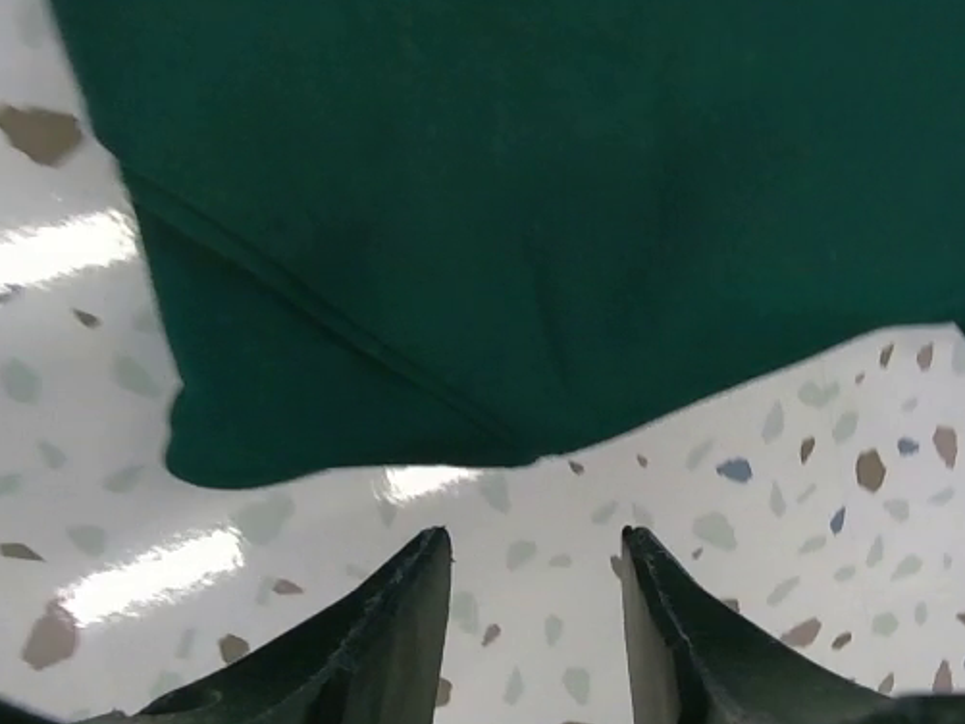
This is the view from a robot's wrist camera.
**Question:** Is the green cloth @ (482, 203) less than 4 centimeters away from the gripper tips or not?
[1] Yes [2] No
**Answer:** 2

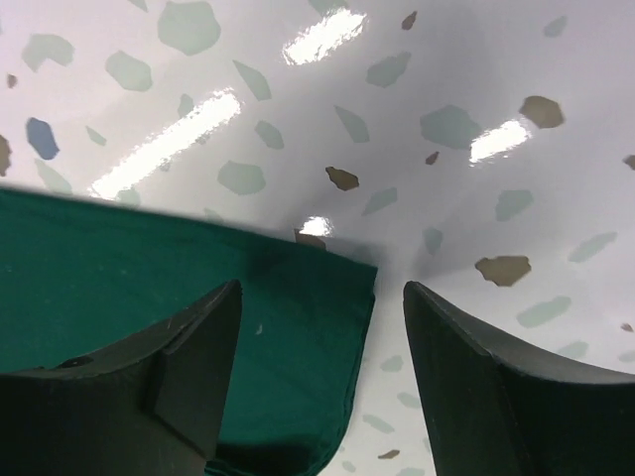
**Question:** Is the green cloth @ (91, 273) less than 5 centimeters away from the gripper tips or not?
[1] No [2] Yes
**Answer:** 1

